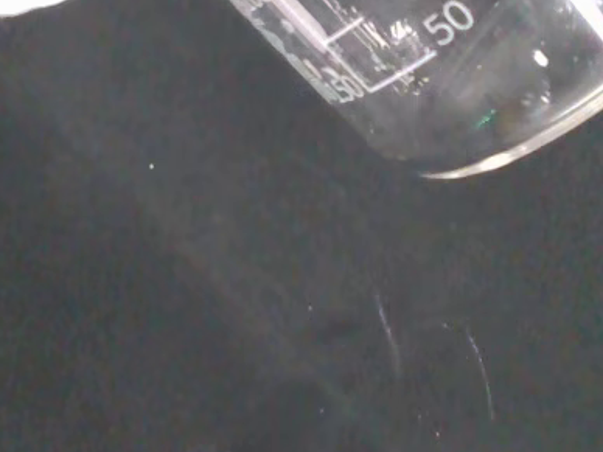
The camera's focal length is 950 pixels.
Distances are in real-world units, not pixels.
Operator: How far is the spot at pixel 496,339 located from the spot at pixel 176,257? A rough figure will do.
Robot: A string stretched from the spot at pixel 496,339 to the spot at pixel 176,257 would measure 12 centimetres.
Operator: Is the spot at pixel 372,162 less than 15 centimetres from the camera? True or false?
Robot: False
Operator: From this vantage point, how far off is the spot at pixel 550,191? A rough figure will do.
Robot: Measured from the camera, the spot at pixel 550,191 is 33 centimetres away.
